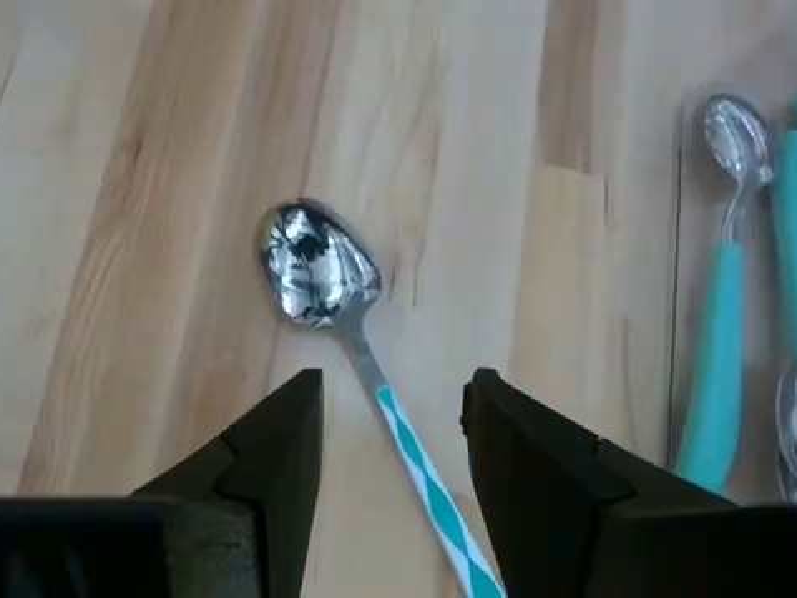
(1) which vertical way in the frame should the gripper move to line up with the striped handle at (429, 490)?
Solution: Down
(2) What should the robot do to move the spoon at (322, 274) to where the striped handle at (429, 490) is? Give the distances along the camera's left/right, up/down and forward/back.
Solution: 4.0 cm right, then 8.0 cm down, then 0.5 cm back
